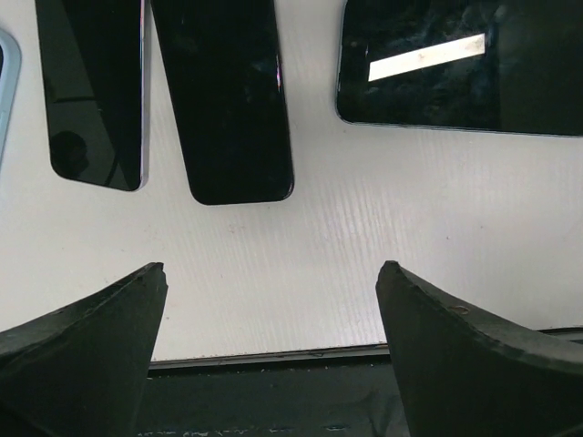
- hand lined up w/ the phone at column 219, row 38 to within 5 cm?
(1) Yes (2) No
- (1)
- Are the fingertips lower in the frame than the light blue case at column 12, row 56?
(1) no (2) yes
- (2)
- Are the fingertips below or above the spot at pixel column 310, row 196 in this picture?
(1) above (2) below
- (2)
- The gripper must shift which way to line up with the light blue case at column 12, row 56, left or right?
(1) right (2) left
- (2)
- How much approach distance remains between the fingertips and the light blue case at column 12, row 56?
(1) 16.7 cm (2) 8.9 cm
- (1)
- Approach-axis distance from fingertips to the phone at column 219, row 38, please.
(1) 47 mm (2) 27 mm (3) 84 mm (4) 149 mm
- (4)
